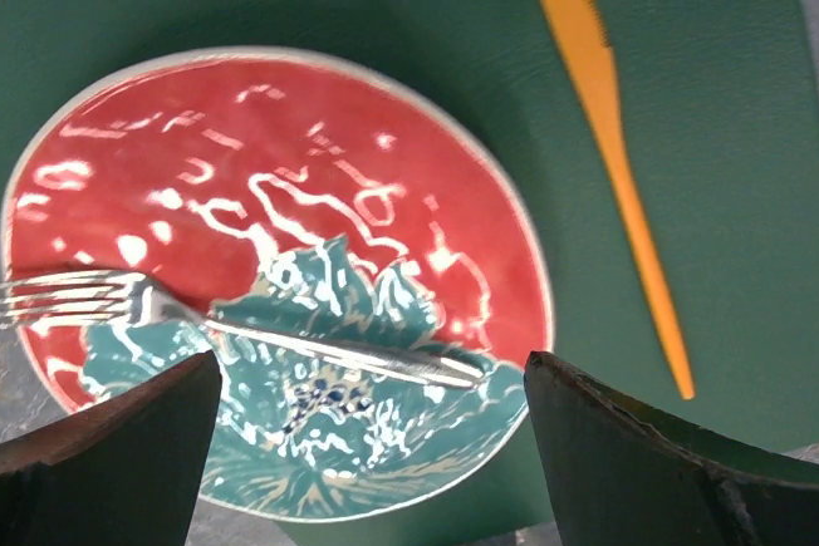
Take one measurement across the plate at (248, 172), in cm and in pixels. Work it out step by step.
Actual size ≈ 20.8 cm
Edge pixels: (44, 125), (516, 428)
Size in pixels = √((516 - 44)² + (428 - 125)²) = 561 px
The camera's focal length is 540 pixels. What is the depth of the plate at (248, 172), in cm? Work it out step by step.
Distance = focal length · actual size / size in pixels = 540 · 20.8 / 561 = 20.0 cm
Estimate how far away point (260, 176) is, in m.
0.194
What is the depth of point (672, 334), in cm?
22.7
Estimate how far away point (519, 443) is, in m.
0.272
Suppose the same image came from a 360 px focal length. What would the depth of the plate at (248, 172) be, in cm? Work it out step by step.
Distance = focal length · actual size / size in pixels = 360 · 20.8 / 561 = 13.3 cm
